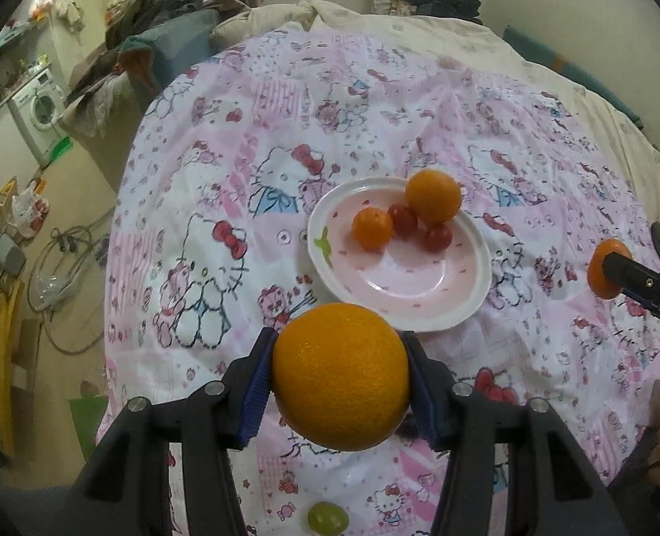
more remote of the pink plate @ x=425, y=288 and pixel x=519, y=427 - The pink plate @ x=425, y=288
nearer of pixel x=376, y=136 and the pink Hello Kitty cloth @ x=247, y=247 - The pink Hello Kitty cloth @ x=247, y=247
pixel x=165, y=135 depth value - 12 inches
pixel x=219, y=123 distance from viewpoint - 14 inches
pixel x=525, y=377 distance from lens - 8 inches
